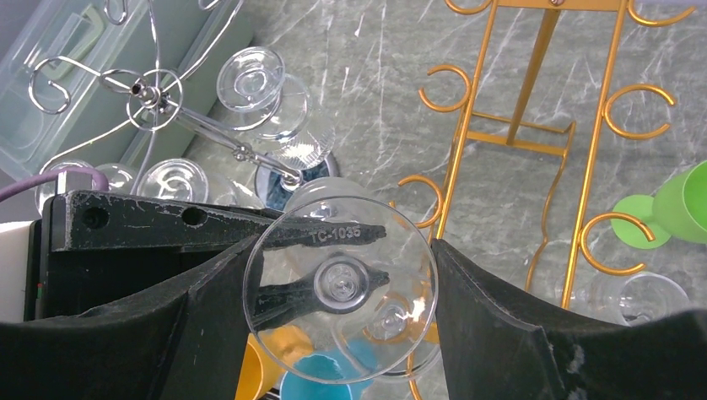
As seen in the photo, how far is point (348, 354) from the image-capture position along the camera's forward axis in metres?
0.129

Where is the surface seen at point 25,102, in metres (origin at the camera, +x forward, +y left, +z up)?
(0.517, 0.462, 0.137)

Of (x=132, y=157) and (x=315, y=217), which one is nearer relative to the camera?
(x=315, y=217)

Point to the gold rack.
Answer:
[531, 72]

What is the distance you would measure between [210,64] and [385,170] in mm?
353

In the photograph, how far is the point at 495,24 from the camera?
594 mm

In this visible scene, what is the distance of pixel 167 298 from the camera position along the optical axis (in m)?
0.084

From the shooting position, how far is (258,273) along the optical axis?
0.129 metres

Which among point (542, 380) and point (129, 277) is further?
point (129, 277)

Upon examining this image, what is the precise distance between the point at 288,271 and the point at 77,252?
0.078 metres

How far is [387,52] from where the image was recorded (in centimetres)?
63.3

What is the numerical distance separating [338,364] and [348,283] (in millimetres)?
29

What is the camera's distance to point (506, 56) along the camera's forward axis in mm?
580

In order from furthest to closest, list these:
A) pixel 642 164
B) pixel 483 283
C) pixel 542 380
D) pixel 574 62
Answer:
pixel 574 62 > pixel 642 164 > pixel 483 283 > pixel 542 380

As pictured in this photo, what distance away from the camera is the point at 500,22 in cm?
59.3

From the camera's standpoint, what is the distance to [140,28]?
51.9 cm

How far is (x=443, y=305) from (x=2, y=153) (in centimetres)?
65.1

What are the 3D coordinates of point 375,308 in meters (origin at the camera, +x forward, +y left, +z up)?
(0.130, -0.008, -0.039)
